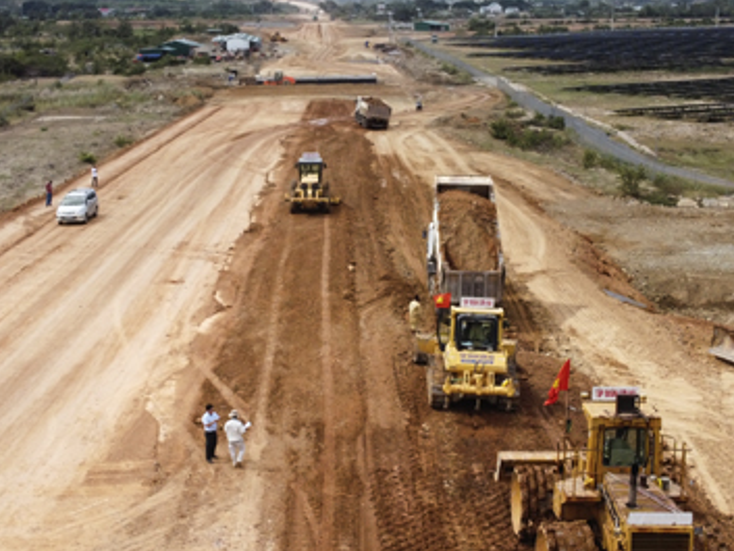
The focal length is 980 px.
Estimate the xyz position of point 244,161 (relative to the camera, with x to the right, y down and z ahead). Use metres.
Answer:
(-7.31, -6.79, 57.53)

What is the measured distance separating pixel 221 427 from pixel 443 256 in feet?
28.4

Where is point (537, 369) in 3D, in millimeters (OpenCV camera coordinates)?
(4600, 2547, 27250)

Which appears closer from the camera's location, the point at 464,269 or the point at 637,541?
the point at 637,541

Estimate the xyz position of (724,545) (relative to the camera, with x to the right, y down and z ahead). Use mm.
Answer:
(6175, 4698, 17724)

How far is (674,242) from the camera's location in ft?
139

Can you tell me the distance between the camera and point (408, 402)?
2468cm

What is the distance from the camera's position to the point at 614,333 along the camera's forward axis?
3073cm

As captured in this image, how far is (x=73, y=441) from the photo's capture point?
22.6 metres

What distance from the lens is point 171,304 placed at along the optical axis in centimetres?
3285

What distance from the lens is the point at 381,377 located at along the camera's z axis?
26464 mm

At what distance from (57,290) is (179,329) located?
646 centimetres

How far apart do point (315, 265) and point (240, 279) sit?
3085 mm

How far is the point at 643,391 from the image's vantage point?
2587 centimetres

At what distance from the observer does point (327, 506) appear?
19.7 metres

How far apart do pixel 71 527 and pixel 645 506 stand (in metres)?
10.7

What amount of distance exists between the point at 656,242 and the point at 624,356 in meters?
14.8

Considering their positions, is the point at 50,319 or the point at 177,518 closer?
the point at 177,518

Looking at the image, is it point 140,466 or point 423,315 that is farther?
point 423,315

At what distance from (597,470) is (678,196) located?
134ft

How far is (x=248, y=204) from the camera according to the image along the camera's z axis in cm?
4759

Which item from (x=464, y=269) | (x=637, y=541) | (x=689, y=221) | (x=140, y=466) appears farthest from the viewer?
(x=689, y=221)

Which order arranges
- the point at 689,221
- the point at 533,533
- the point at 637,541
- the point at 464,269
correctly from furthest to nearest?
the point at 689,221 > the point at 464,269 > the point at 533,533 > the point at 637,541
